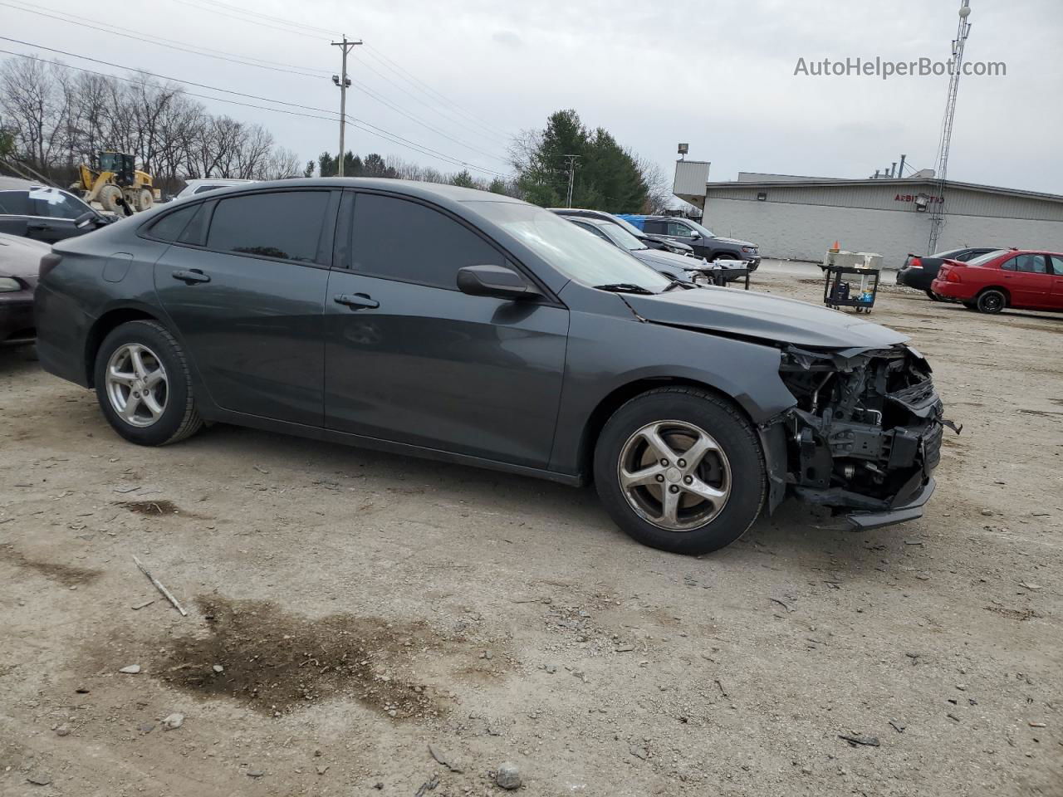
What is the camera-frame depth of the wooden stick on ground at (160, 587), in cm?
326.4
